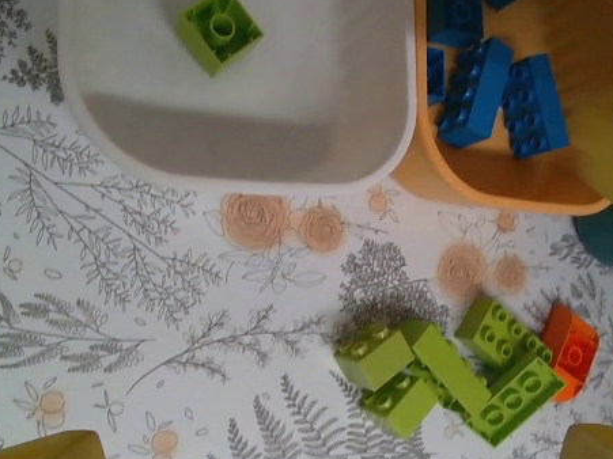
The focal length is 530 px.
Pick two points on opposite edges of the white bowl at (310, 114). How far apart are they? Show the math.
Real span ≈ 16.1 cm
Edge pixels: (60, 62), (413, 62)
Span in the image = 413 - 60 = 353 px
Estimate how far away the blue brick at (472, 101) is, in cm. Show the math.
Real span ≈ 6.9 cm
Edge pixels: (459, 147), (491, 38)
Span in the image = sqrt((491 - 459)^2 + (147 - 38)^2) = 114 px
Distance from the camera = focal length * real span / span in the image = 530 * 6.9 / 114 = 32.1 cm
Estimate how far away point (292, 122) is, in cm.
30.7
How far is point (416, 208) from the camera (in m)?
0.343
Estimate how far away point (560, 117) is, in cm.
35.1
